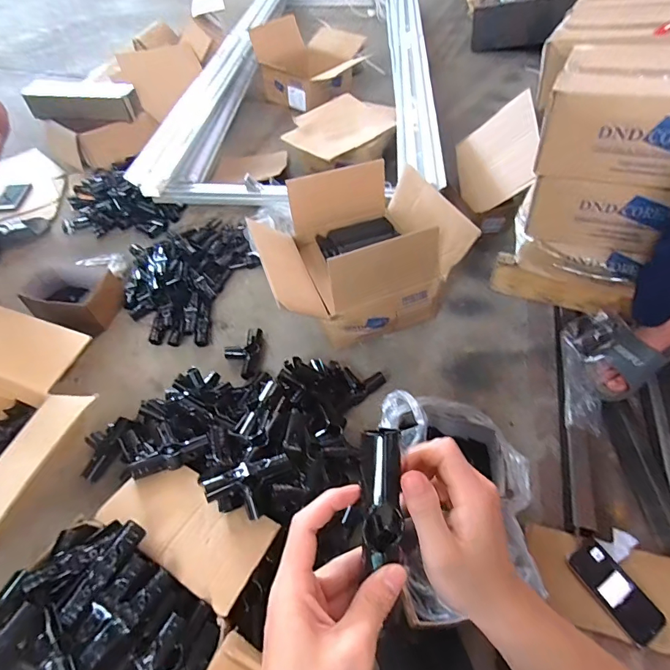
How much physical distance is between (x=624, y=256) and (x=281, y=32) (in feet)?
6.433

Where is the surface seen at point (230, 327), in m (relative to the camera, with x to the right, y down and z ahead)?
(-0.272, -0.018, 1.064)

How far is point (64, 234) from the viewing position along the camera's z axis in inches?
51.04

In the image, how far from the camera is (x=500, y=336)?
1018 mm

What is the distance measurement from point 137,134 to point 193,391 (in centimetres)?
124.4

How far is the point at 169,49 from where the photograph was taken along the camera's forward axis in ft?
5.577

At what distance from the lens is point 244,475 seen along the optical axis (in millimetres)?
636

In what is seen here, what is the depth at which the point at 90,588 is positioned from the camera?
1.795 ft

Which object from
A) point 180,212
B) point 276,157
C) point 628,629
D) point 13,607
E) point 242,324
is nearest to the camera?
point 13,607

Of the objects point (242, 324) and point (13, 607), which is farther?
point (242, 324)

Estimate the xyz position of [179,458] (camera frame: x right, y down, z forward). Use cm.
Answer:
(-26.4, 20.9, 69.2)

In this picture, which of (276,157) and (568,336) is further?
(276,157)

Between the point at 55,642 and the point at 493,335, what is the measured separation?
983 mm

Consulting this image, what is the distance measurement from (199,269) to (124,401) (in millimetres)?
400

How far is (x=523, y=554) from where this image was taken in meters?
0.629

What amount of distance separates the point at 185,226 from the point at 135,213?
0.510 ft

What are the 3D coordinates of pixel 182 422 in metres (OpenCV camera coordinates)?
(-0.304, 0.174, 0.815)

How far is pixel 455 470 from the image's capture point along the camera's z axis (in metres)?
0.299

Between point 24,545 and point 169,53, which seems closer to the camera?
point 24,545

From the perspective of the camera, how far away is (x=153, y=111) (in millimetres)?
1737

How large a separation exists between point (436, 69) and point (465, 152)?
1.490 metres

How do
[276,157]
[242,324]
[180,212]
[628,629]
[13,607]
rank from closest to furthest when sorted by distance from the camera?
[13,607], [628,629], [242,324], [180,212], [276,157]

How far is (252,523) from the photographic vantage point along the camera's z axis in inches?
25.15
